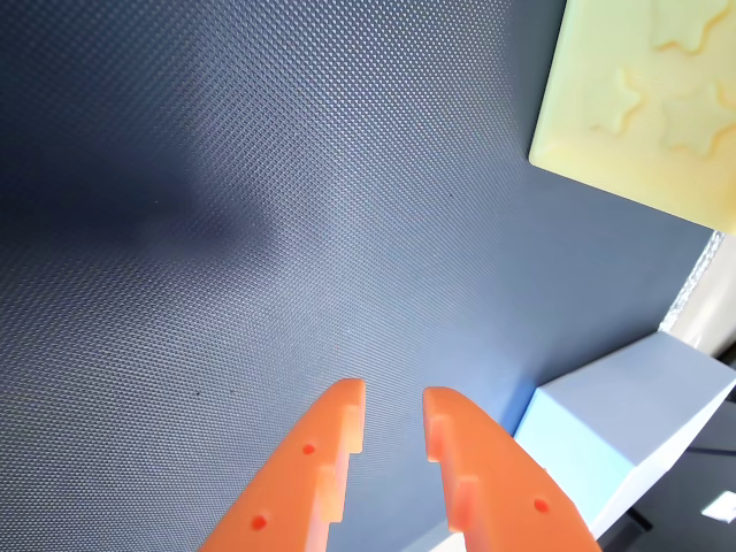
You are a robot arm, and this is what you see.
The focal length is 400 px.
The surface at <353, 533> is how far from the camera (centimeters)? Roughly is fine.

30 centimeters

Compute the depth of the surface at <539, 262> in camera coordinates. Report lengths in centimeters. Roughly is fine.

25 centimeters

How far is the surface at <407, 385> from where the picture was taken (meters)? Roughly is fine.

0.24 meters

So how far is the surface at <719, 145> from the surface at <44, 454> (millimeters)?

261 millimeters

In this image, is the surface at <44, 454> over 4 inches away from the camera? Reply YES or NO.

YES

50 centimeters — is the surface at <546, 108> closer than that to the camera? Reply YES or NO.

YES

